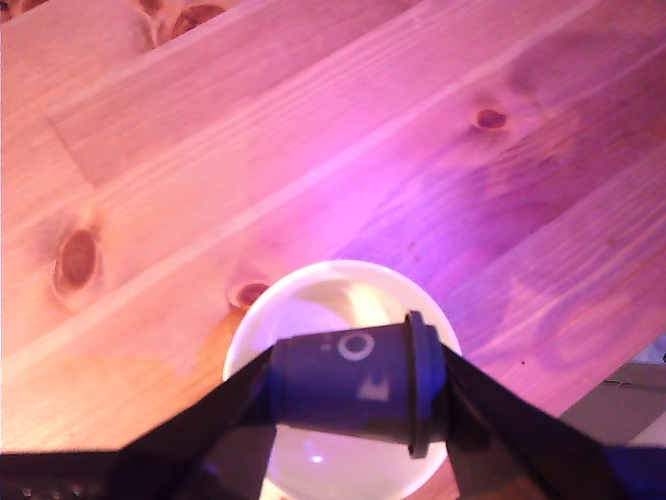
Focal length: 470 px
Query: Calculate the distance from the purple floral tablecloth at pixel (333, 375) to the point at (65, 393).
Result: No purple floral tablecloth in this image
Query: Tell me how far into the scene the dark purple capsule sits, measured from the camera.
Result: 4.1 inches
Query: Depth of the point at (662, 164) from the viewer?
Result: 10.9 inches
